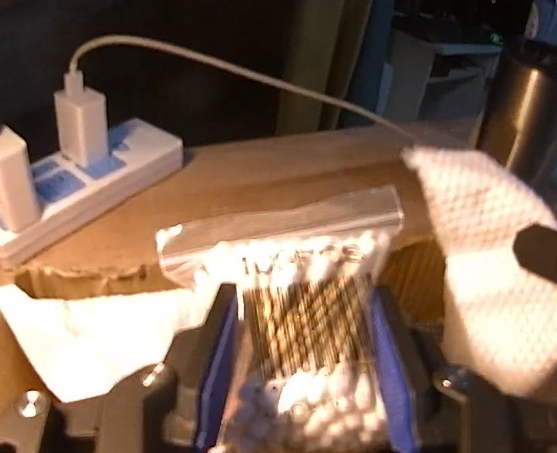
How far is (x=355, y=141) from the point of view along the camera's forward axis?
0.45 metres

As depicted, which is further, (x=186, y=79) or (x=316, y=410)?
(x=186, y=79)

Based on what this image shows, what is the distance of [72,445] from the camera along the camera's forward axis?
68 mm

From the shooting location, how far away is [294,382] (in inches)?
4.17

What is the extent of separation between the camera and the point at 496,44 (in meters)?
1.21

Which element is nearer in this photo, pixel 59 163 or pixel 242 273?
pixel 242 273

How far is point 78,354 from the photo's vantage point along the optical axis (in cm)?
16.0

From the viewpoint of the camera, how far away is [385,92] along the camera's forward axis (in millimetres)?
1114

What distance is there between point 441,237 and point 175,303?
118 millimetres

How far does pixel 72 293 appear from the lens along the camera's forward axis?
0.579ft

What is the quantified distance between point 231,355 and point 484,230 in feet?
0.35

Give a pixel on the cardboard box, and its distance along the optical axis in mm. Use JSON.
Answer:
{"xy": [5, 354], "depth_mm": 142}

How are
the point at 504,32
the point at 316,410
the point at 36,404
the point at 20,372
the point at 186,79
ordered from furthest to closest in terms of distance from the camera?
the point at 504,32
the point at 186,79
the point at 20,372
the point at 316,410
the point at 36,404

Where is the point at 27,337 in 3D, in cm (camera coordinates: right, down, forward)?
(-10.6, 4.8, 15.0)

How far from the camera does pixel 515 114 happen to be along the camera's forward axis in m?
0.29

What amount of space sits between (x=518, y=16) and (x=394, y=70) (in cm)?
73.9

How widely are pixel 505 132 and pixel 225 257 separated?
11.15 inches

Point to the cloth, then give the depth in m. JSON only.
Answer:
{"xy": [497, 270], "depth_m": 0.147}

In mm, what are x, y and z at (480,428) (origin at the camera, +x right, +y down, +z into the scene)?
(35, 37, 62)
